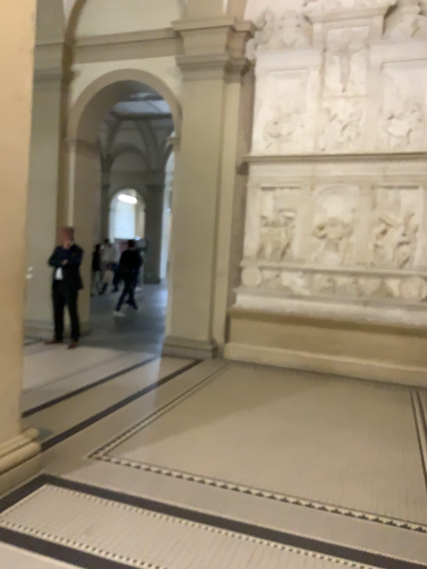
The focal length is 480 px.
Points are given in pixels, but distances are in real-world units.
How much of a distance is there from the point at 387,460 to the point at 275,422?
1.02 metres

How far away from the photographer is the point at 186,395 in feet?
16.3

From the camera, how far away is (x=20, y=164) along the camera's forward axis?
2959 mm

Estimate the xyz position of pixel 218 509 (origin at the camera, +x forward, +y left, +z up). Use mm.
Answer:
(2879, -21, -1355)

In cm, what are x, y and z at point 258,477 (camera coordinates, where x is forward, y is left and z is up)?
(330, -30, -134)

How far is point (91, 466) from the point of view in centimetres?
332

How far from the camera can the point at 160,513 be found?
2799mm

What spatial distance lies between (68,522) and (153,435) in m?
1.32

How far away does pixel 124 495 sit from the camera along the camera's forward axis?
2.94 m

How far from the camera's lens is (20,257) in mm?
3113

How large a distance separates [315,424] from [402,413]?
3.55 ft

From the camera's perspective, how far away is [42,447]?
3473 millimetres

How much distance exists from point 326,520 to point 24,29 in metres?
3.47

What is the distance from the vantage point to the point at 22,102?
2.93 metres

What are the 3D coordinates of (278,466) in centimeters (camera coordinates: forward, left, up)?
(348, -46, -133)

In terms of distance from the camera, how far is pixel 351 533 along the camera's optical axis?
2.70 metres
